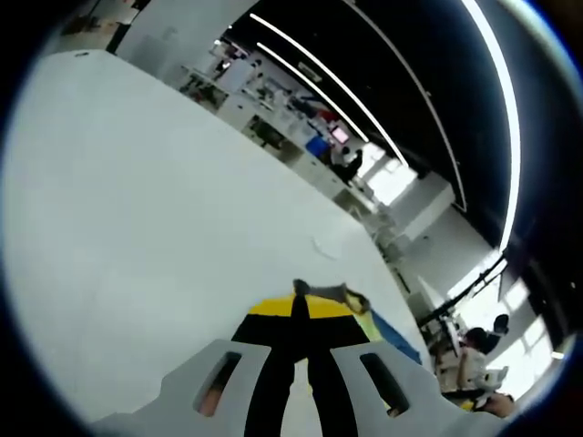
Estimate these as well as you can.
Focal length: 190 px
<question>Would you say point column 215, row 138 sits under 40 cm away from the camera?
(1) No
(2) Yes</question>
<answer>(1) No</answer>
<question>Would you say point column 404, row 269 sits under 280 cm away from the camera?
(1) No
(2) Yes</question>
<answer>(1) No</answer>
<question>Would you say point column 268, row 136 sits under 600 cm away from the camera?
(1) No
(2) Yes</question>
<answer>(2) Yes</answer>
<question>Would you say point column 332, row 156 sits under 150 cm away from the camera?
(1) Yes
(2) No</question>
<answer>(2) No</answer>
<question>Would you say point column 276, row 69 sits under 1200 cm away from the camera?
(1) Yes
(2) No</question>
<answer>(1) Yes</answer>
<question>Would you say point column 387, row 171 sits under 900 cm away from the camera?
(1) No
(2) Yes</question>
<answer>(2) Yes</answer>
